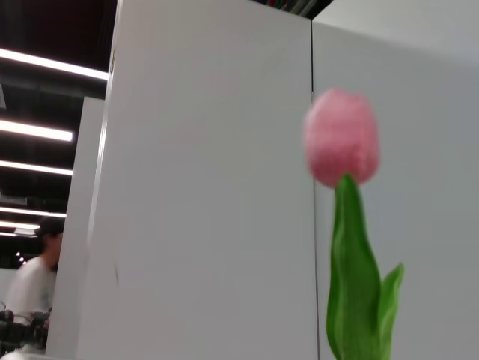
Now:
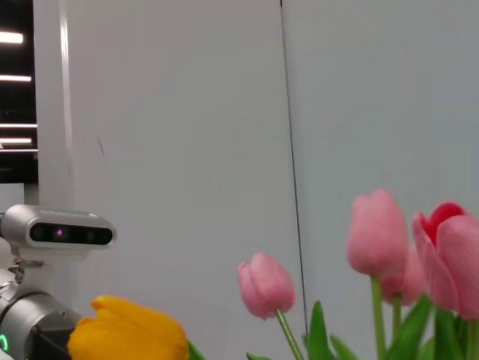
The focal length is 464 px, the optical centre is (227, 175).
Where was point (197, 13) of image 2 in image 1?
[231, 153]
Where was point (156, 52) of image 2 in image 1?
[186, 187]
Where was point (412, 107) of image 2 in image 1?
[451, 273]
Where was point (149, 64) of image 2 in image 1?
[178, 198]
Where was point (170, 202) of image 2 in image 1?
[181, 347]
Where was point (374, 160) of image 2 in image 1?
[408, 325]
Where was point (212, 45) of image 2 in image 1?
[243, 183]
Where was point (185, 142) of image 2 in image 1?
[205, 281]
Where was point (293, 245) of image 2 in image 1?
out of view
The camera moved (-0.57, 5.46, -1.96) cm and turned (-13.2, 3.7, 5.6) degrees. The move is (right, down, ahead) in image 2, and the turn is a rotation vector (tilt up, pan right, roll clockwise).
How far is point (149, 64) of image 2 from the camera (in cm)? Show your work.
Same point in image 1: (178, 198)
Lens distortion: small
With the camera's turn undone = (178, 198) rotated by (13.2, -3.7, -5.6) degrees = (144, 96)
Parallax in y = 96 - 64 = 32 px
Pixels from centre = 96 - 175 = -79 px
Depth = (focal length · move down - pixels from centre · move ahead) / parallax = (464 · 5.46 - (-79) · (-1.96)) / 32 = (2533.44 - 154.84) / 32 = 2378.6 / 32 = 74.3 cm
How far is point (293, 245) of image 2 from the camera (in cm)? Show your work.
Same point in image 1: out of view, so can't triangulate
Estimated depth ≈ 88.1 cm
